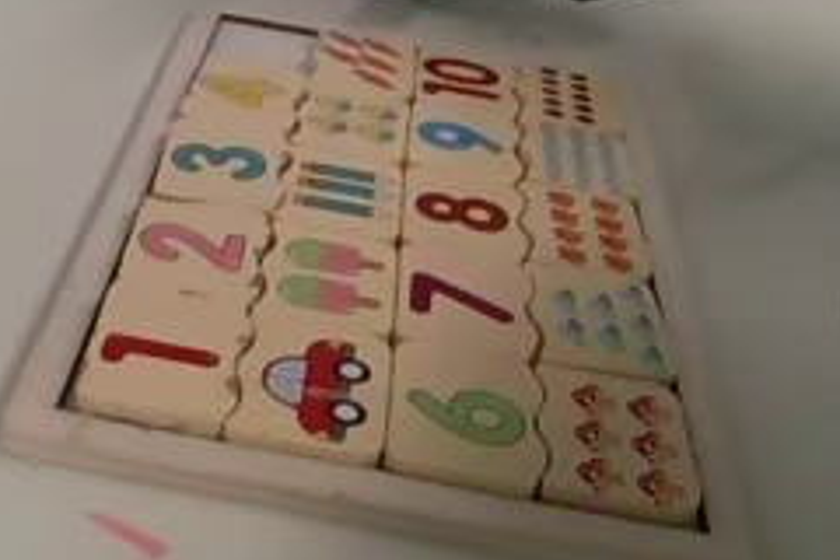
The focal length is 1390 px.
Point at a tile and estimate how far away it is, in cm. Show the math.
Location: (617, 439)
Edges: (540, 432), (692, 459)
Span in pixels = √((692 − 540)² + (459 − 432)²) = 154 px
Physical span ≈ 2.8 cm
Distance from the camera = focal length × physical span ÷ span in pixels = 1390 × 2.8 ÷ 154 = 25.3 cm
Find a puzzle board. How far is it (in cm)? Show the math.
Location: (376, 285)
Edges: (91, 218), (698, 338)
Span in pixels = √((698 − 91)² + (338 − 218)²) = 619 px
Physical span ≈ 12.9 cm
Distance from the camera = focal length × physical span ÷ span in pixels = 1390 × 12.9 ÷ 619 = 29.0 cm
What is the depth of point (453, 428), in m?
0.244
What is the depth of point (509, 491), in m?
0.234
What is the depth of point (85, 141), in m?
0.317
